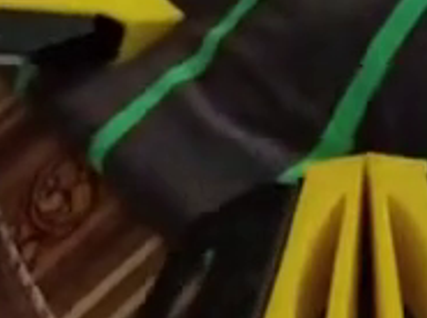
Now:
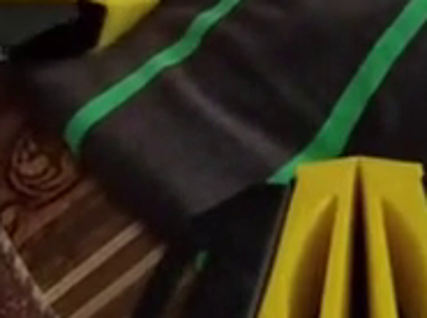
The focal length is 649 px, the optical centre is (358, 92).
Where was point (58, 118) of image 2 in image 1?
[82, 139]
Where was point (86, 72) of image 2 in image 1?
[107, 90]
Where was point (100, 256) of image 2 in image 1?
[118, 276]
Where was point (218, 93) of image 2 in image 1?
[226, 104]
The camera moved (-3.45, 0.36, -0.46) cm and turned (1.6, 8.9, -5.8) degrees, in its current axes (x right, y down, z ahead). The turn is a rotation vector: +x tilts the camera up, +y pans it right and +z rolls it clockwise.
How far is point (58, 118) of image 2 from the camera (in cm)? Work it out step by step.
In image 1: (82, 139)
Lens distortion: too large to triangulate
Depth ≈ 22.1 cm
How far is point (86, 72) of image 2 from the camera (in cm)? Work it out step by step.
In image 1: (107, 90)
Lens distortion: too large to triangulate
Depth ≈ 23.0 cm
